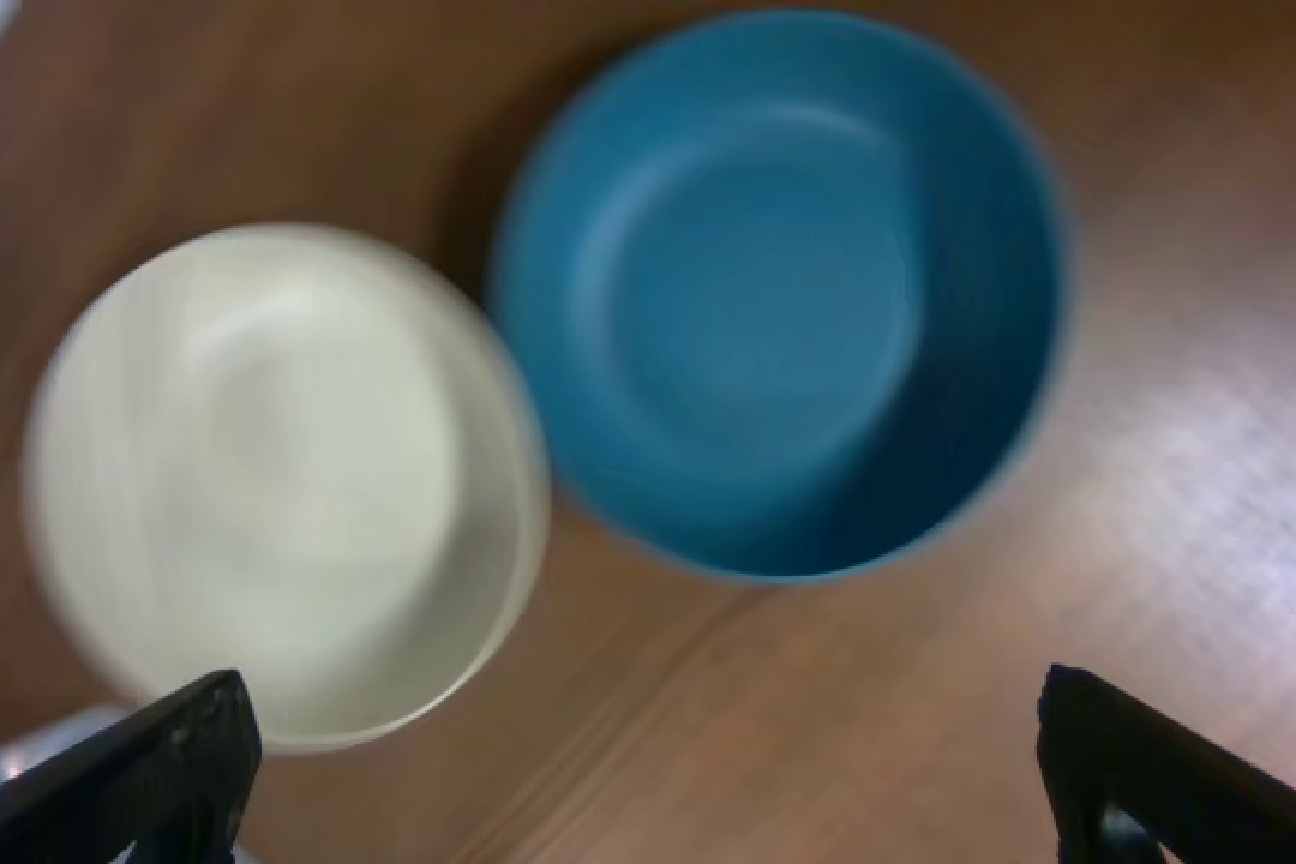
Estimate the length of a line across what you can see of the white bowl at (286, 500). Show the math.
Real size ≈ 21.7 cm
Edge pixels: (41, 384), (534, 580)
Size in pixels = √((534 − 41)² + (580 − 384)²) = 531 px
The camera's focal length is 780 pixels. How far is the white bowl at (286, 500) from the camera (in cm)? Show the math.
Depth = focal length × real size / size in pixels = 780 × 21.7 / 531 = 31.9 cm
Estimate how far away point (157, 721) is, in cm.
8.0
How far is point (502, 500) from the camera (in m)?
0.334
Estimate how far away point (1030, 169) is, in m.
0.277
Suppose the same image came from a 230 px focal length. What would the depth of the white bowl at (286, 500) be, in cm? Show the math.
Depth = focal length × real size / size in pixels = 230 × 21.7 / 531 = 9.4 cm
